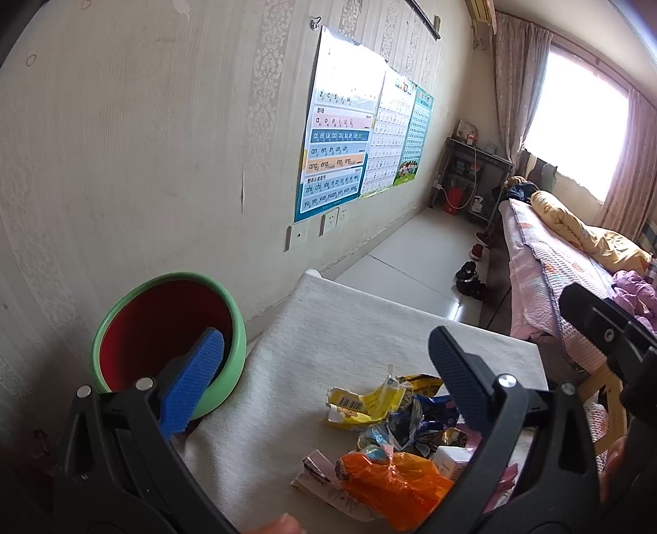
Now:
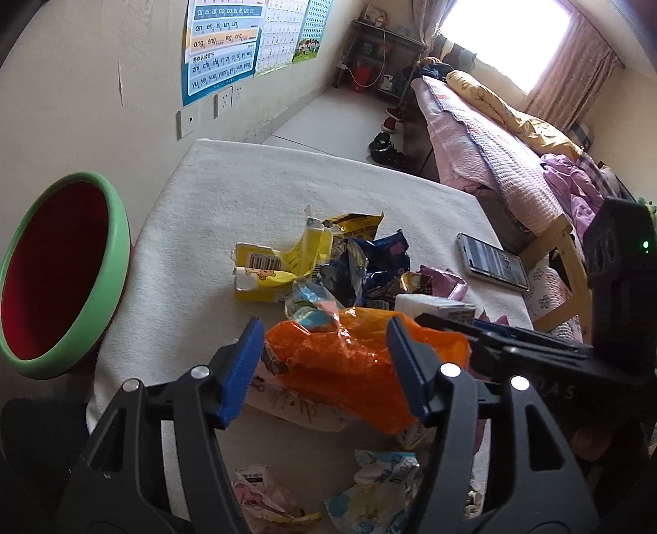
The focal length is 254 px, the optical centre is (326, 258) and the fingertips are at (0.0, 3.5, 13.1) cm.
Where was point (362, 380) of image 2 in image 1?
[394, 495]
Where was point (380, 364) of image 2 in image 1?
[408, 489]
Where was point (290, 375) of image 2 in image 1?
[349, 482]
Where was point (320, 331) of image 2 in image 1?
[378, 463]
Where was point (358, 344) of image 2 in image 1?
[398, 475]
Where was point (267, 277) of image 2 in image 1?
[351, 417]
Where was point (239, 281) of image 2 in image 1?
[331, 414]
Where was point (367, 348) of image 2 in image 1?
[403, 479]
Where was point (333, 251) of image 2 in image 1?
[402, 402]
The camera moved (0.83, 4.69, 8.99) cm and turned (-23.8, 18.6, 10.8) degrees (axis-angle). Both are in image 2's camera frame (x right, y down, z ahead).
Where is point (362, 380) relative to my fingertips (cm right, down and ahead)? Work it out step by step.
In image 1: (394, 495)
Lens distortion: too large to triangulate
Depth by eye ≈ 11.6 cm
Right of the camera ≈ 1.8 cm
Down from the camera ≈ 6.1 cm
From the fingertips = (right, down, depth) - fingertips = (1.8, 6.1, 11.6) - (0.0, 3.5, 13.1) = (1.8, 2.6, -1.5) cm
Between the fingers? no
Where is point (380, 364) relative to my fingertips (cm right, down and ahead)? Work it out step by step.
In image 1: (408, 489)
Lens distortion: too large to triangulate
Depth by eye ≈ 11.5 cm
Right of the camera ≈ 2.7 cm
Down from the camera ≈ 5.2 cm
From the fingertips = (right, down, depth) - fingertips = (2.7, 5.2, 11.5) - (0.0, 3.5, 13.1) = (2.7, 1.7, -1.6) cm
Between the fingers? maybe
